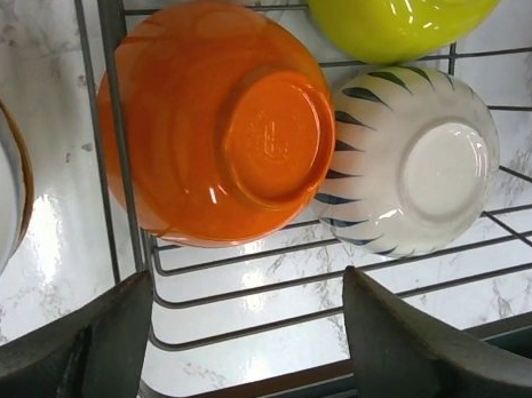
The orange bowl located at (x=225, y=98) has a width of 3.3 in.
